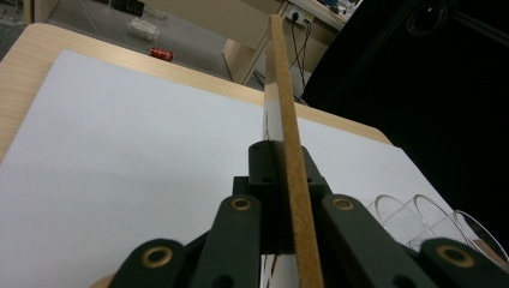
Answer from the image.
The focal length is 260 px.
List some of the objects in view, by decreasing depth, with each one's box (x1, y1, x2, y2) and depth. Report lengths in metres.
- clear plastic container: [126, 18, 160, 41], 1.754 m
- red can: [150, 47, 173, 61], 1.695 m
- white power outlet: [287, 5, 315, 26], 1.610 m
- clear plastic cup: [366, 194, 429, 246], 0.270 m
- white paper sheet: [0, 50, 450, 288], 0.232 m

